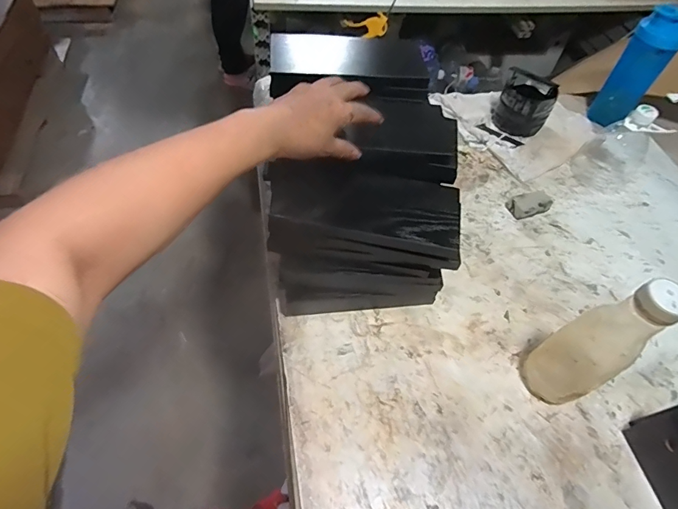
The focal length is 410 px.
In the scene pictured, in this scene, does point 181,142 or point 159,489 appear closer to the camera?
point 181,142

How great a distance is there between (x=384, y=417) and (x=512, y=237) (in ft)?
1.25

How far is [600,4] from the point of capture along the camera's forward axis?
1390 millimetres

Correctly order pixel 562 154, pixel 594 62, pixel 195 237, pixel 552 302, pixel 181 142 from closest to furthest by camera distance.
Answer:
pixel 181 142 < pixel 552 302 < pixel 562 154 < pixel 594 62 < pixel 195 237

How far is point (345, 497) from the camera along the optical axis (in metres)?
0.45

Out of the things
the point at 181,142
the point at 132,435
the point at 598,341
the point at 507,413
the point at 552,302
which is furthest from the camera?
the point at 132,435

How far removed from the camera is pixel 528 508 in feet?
1.51

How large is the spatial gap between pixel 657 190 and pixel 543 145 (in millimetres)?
227

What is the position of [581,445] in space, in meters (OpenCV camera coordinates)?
(0.300, 0.236, 0.507)

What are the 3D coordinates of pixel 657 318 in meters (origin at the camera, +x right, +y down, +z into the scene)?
(0.292, 0.059, 0.377)

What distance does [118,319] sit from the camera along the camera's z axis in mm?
1528

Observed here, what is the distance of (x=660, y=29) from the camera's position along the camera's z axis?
2.465 ft

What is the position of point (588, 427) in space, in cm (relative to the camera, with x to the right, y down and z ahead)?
(31.5, 21.9, 51.9)

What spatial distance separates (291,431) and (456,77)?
1453 millimetres

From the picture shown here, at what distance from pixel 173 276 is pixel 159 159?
1437mm

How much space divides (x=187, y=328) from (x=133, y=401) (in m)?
0.30

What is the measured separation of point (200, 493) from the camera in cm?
132.1

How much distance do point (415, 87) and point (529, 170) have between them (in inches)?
14.48

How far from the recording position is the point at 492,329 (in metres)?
0.59

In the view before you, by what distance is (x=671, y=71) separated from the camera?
119.4 centimetres

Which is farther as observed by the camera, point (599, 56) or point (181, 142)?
point (599, 56)

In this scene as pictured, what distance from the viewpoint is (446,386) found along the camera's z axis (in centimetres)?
53.6

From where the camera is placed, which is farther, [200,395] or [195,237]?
[195,237]
